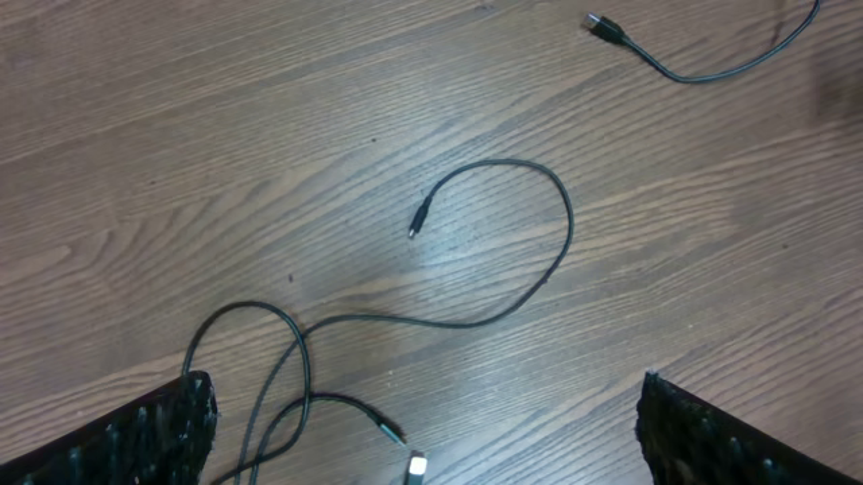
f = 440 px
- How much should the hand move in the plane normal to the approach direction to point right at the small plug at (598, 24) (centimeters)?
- Right: 16cm and up: 8cm.
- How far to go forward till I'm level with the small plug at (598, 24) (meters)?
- 0.40m.
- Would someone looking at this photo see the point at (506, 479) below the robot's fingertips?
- Yes.
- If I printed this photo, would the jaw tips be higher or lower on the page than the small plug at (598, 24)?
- Lower.
